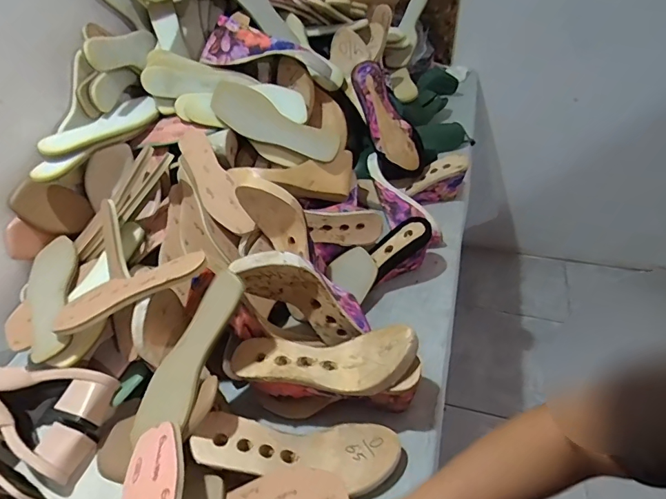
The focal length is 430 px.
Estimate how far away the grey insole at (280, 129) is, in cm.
79.0
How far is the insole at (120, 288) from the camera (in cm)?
57.0
